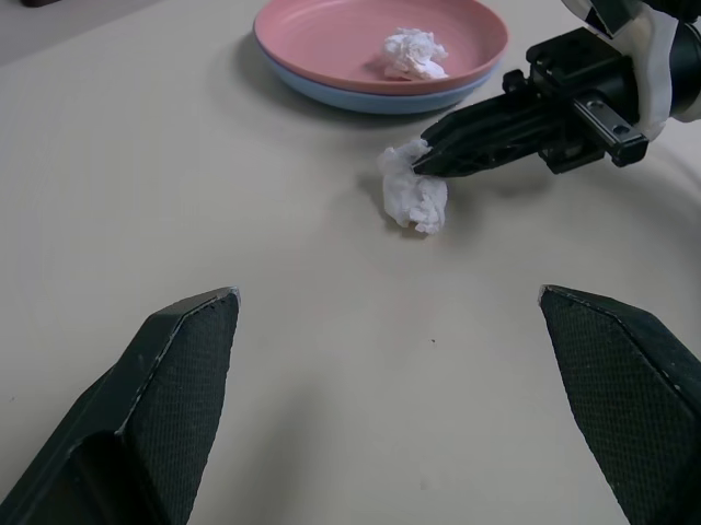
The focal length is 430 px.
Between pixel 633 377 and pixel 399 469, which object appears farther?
pixel 399 469

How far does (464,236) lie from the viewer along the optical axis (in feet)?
0.76

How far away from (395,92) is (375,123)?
0.098ft

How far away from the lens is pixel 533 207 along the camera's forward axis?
0.817ft

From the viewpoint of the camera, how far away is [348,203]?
24.4cm

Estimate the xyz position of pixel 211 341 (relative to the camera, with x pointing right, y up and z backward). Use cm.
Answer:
(-2.6, -1.5, -8.4)

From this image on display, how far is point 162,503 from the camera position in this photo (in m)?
0.06

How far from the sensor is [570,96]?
192 millimetres

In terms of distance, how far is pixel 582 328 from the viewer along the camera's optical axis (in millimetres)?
84

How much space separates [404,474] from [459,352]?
0.06 m

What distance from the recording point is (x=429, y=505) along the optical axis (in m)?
0.15

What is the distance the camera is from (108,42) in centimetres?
35.6

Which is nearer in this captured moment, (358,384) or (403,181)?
(358,384)

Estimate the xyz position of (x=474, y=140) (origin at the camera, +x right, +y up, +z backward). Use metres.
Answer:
(0.061, 0.060, -0.207)

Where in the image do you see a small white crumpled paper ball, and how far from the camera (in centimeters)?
[413, 197], 22.8 centimeters

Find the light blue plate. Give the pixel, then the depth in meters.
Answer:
(372, 103), 0.274 meters

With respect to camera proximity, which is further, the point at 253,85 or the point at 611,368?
the point at 253,85

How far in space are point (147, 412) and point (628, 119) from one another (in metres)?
0.23

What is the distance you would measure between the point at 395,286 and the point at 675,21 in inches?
6.43
